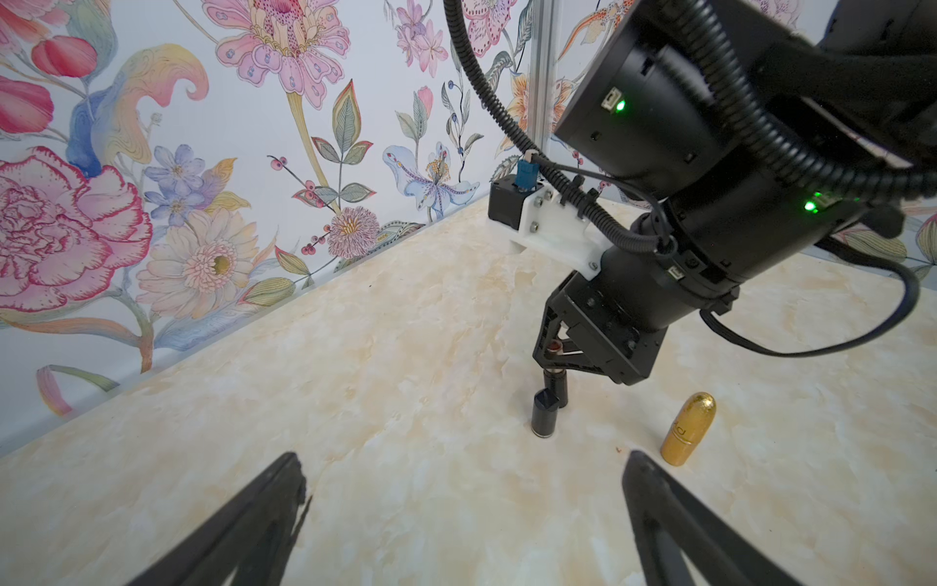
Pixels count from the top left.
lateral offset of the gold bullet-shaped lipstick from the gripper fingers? Right 16.1 cm.
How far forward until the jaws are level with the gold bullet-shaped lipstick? 10.1 cm.
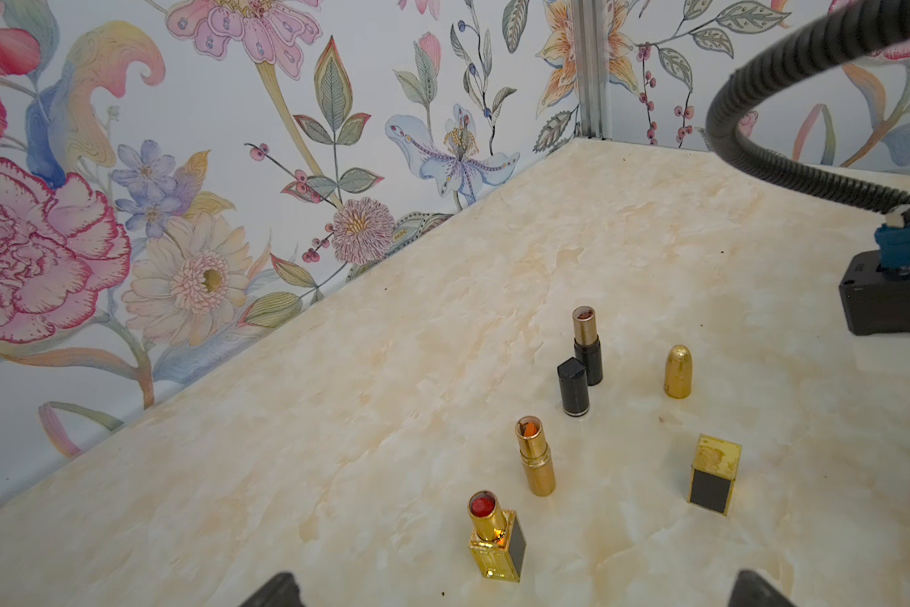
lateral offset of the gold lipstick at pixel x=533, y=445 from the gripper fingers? Right 1.0 cm.
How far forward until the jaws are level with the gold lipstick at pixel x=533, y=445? 15.0 cm.
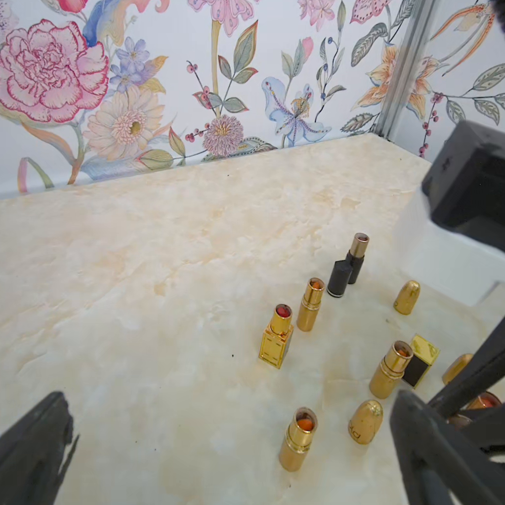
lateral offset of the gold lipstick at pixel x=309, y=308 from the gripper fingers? Right 8.0 cm.
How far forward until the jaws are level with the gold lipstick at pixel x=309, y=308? 20.2 cm.
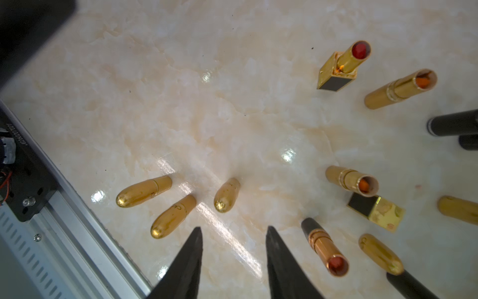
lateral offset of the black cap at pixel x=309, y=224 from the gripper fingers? Right 7.9 cm.
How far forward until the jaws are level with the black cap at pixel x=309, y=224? 6.0 cm.
